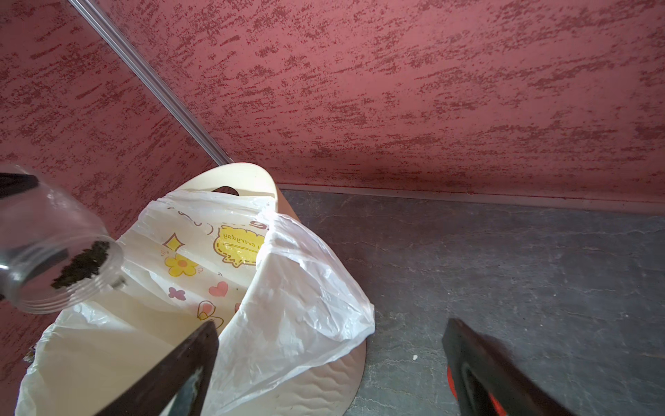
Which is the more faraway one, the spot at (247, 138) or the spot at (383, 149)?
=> the spot at (247, 138)
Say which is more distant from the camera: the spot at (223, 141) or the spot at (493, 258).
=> the spot at (223, 141)
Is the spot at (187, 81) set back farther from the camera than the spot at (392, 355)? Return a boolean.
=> true
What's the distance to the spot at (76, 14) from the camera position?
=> 53.3 centimetres
